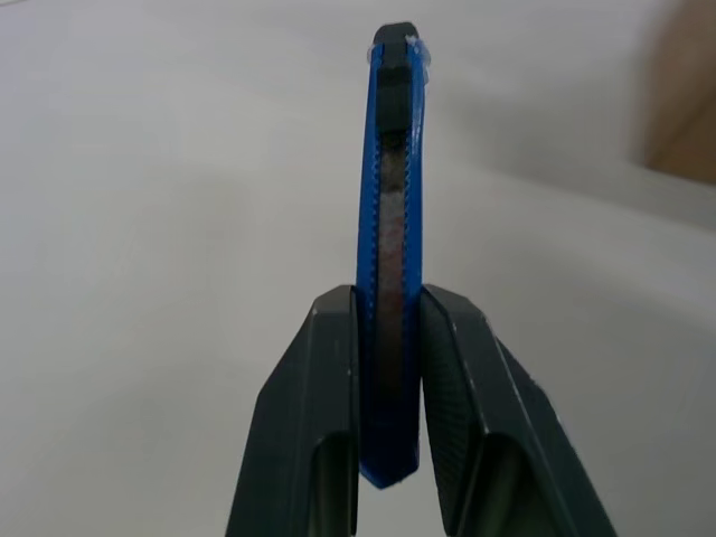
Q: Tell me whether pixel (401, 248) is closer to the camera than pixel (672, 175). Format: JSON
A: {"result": true}
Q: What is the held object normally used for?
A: It is normally used for cutting things such as paper, cardboard or tape.
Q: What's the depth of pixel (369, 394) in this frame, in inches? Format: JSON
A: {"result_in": 3.3}
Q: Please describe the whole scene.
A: A gripper with two dark fingers is holding a blue utility knife with a black slider over a plain whitish surface. A blurry brown object is partly visible at the upper right edge.
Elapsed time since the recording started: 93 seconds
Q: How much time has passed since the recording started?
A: 93 seconds
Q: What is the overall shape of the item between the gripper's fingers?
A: It is long and narrow, with an angled, pointed end at the bottom.
